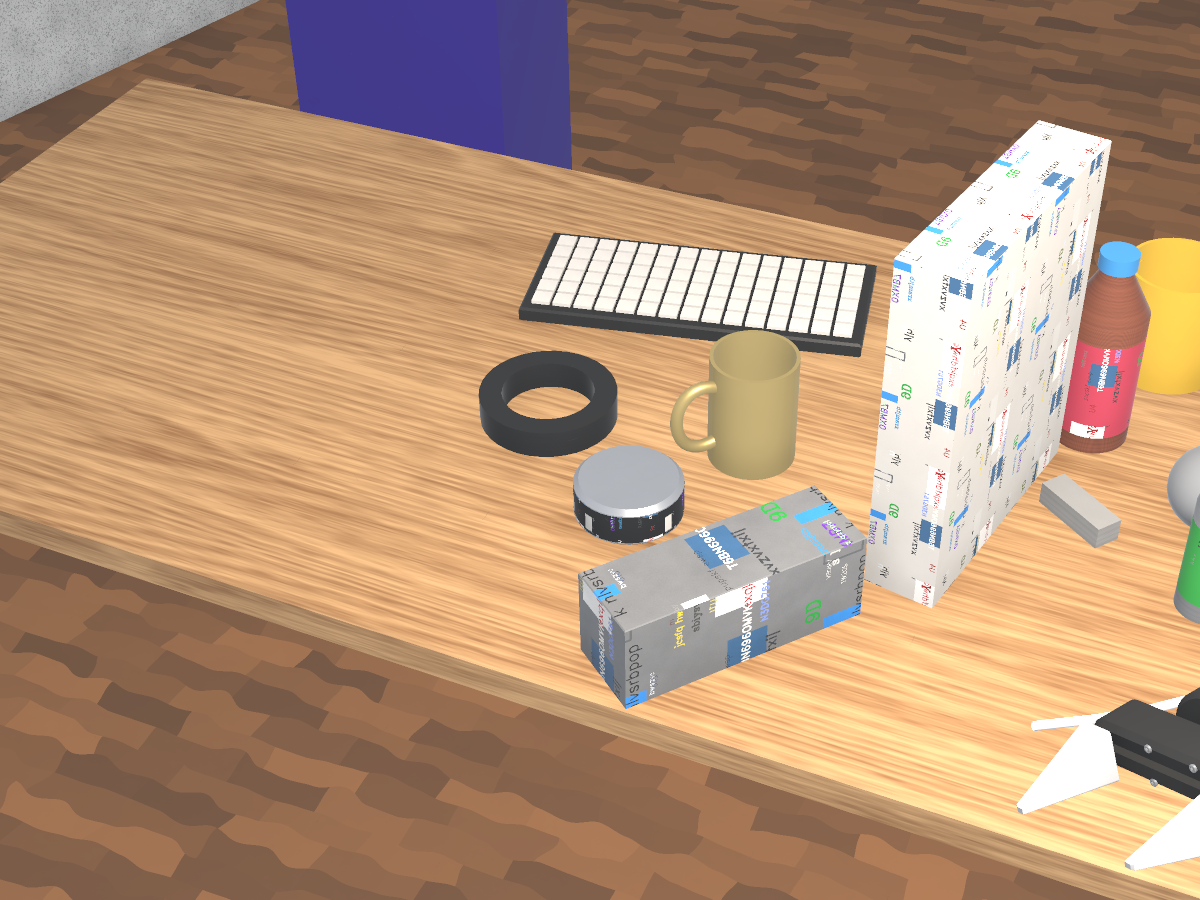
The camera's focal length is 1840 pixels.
How far back from the lens is the box near (720, 595) in meters? Reply in plain English.
The box near (720, 595) sits 1.2 meters from the camera.
How far back from the lens is the surface at (1132, 237) in meters? Reply in plain English.
The surface at (1132, 237) sits 3.1 meters from the camera.
How far back from the lens is the mug near (1171, 315) in meters? Reply in plain English.
The mug near (1171, 315) sits 1.5 meters from the camera.
How far back from the lens is the can near (628, 495) in meters? Reply in plain English.
The can near (628, 495) sits 1.4 meters from the camera.
How far back from the lens is the surface at (858, 475) in meters? Reply in plain English.
The surface at (858, 475) sits 1.4 meters from the camera.
How far back from the lens is the surface at (1199, 615) in meters? Reply in plain English.
The surface at (1199, 615) sits 1.3 meters from the camera.
Give me the range from the camera to the surface at (948, 467). Give it in meters. Reply in plain English.
The surface at (948, 467) is at a depth of 1.2 meters.
